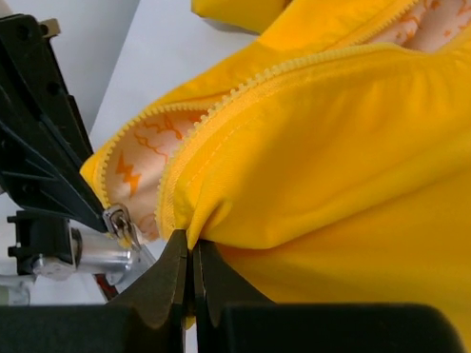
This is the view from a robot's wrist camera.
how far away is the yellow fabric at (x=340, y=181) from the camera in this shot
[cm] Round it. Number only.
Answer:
16
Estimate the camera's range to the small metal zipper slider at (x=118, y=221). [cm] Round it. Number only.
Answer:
18
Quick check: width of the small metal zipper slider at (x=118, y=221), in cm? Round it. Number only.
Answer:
1
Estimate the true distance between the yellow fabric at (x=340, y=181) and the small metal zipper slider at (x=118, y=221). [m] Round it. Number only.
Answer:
0.10
